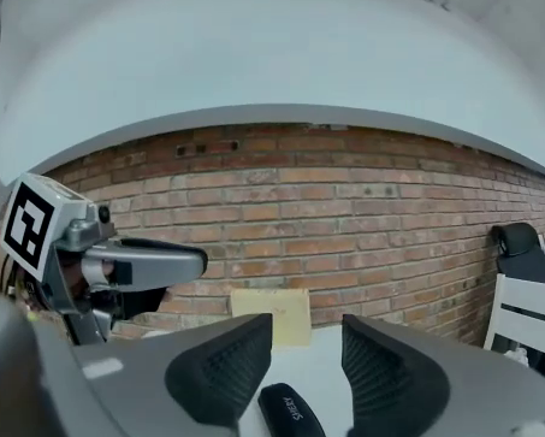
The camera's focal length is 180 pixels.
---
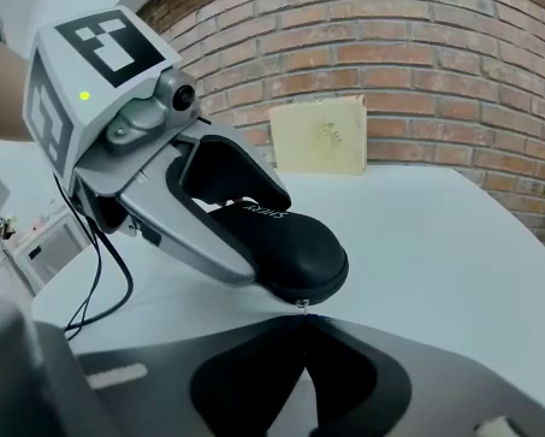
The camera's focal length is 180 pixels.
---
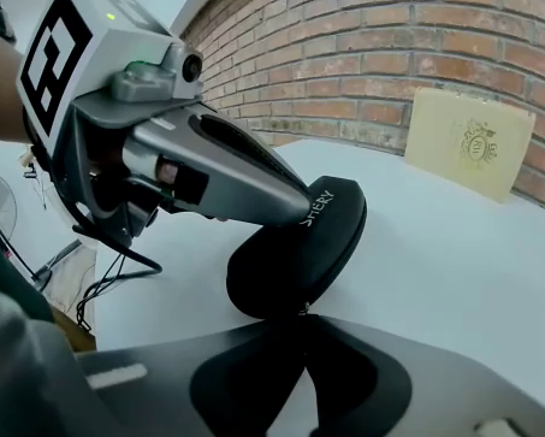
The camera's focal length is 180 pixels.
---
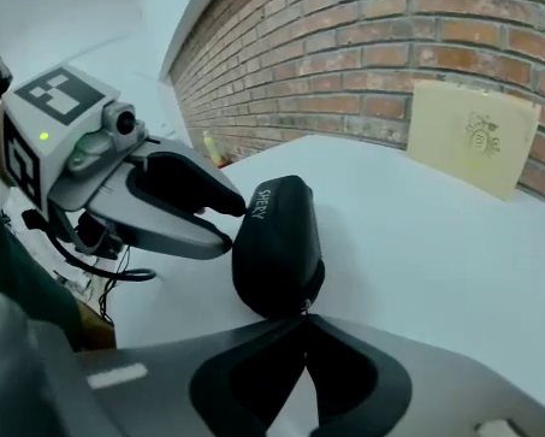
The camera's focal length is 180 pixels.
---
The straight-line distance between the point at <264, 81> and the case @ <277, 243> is 77.0 cm.
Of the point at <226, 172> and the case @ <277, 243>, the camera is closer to the case @ <277, 243>.
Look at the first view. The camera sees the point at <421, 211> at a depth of 54.3 cm.
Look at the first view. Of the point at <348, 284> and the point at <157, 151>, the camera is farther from the point at <157, 151>.
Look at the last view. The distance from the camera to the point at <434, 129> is 23.7 cm.
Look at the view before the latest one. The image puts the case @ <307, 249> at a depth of 10.7 cm.
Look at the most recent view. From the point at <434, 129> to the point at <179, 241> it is 41.6 cm.
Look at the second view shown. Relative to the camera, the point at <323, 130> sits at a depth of 36.2 cm.
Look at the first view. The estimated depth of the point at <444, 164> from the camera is 55.3 cm.
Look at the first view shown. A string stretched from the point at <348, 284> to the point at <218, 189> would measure 52.7 cm.
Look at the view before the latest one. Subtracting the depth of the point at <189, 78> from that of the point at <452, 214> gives 7.8 cm.
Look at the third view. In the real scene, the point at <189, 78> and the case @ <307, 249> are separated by 13.3 cm, point to point.
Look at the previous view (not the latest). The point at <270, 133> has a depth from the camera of 73.0 cm.
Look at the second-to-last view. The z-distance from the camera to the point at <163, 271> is 19.6 cm.
